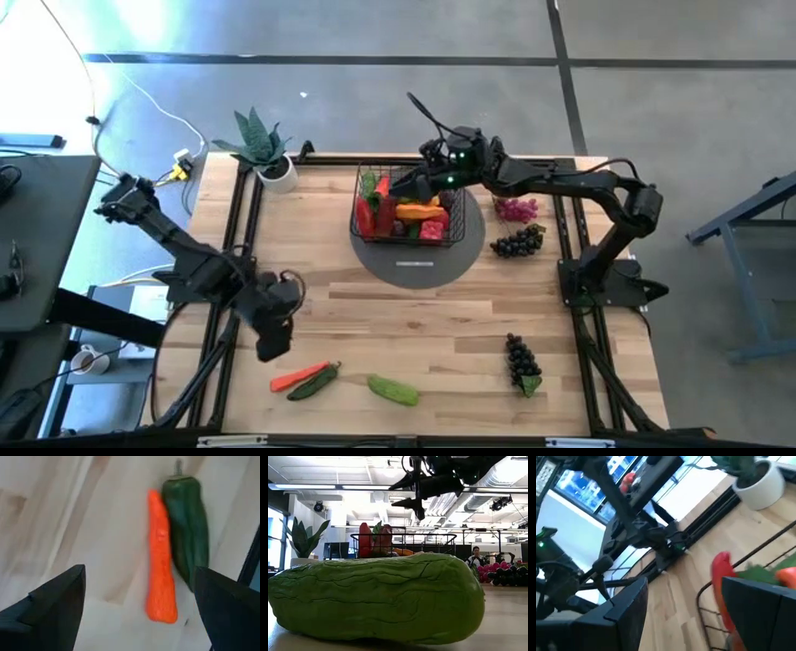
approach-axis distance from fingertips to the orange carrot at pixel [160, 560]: 138 mm
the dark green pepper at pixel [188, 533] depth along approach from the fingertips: 144 mm
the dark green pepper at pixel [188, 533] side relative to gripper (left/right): right
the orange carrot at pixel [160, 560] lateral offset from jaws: right 30 mm
